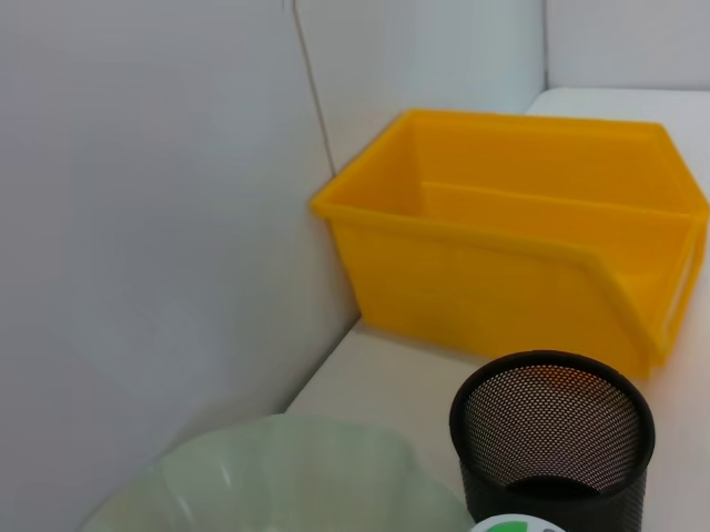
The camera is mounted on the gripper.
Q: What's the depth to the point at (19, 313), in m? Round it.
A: Around 0.29 m
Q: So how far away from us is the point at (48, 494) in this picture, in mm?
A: Around 325 mm
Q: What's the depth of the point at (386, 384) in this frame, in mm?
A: Around 466 mm
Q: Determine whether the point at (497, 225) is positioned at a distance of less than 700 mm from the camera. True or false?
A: True
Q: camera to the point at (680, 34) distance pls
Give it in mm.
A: Around 683 mm
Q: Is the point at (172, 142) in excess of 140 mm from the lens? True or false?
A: True
